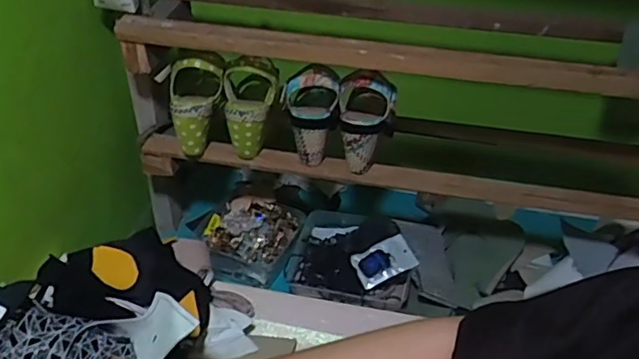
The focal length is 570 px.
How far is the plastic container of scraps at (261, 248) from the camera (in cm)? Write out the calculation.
Edge pixels: (203, 232), (298, 232)
Physical span across the view ≈ 17.3 cm
Span in the image = 298 - 203 = 95 px
Distance from the camera = focal length × physical span / span in the image = 570 × 17.3 / 95 = 103.8 cm
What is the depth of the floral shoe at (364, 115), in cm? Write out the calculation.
Edge pixels: (362, 69), (362, 174)
Physical span across the view ≈ 15.5 cm
Span in the image = 174 - 69 = 105 px
Distance from the camera = focal length × physical span / span in the image = 570 × 15.5 / 105 = 84.1 cm
